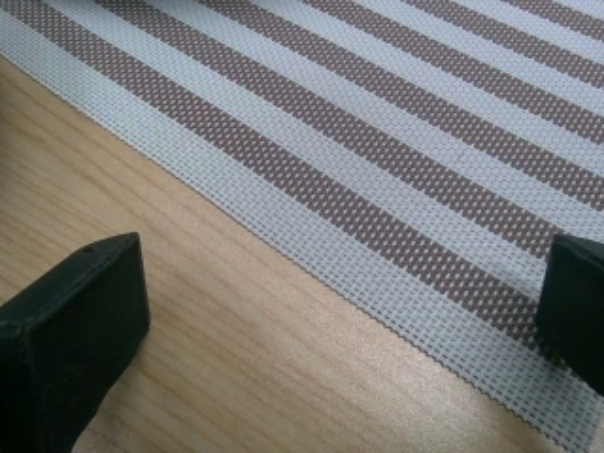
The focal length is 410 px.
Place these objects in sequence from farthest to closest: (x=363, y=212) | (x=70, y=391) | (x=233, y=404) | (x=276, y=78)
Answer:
(x=276, y=78) → (x=363, y=212) → (x=233, y=404) → (x=70, y=391)

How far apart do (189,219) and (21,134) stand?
0.201ft

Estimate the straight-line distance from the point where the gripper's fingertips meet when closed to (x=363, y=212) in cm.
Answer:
1.4

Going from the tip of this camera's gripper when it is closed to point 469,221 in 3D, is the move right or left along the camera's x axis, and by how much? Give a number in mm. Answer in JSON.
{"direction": "right", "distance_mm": 35}

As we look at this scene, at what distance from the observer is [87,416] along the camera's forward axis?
0.217 feet

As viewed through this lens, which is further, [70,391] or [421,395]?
[421,395]

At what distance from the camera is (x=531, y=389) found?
3.54 inches

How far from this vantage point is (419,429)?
0.283 ft

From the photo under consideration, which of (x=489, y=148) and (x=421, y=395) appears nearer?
(x=421, y=395)

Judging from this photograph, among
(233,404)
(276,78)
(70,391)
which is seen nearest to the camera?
(70,391)

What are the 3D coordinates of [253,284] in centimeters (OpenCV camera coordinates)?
(-1.2, 1.4, 10.1)

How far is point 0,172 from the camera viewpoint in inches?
4.57

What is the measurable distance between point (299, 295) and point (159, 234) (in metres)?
0.040

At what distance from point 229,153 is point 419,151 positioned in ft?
0.181

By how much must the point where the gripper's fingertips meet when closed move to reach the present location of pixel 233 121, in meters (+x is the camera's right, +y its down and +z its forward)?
(-0.030, -0.040, 0.012)

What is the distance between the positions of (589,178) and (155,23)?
148 millimetres

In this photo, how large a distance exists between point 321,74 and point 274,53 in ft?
0.060

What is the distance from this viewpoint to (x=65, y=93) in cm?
12.9

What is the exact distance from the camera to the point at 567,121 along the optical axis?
0.124 m

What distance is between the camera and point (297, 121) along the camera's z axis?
0.124m

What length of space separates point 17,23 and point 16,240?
8.8cm

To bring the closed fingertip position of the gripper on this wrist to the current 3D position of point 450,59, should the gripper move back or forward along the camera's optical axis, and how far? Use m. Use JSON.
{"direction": "forward", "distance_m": 0.024}

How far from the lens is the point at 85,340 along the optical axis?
0.213 feet

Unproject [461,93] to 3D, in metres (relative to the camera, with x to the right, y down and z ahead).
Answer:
(0.051, -0.042, 0.129)

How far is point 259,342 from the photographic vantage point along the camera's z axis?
9.5 cm

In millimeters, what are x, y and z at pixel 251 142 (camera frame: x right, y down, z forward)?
(-15, -25, 120)
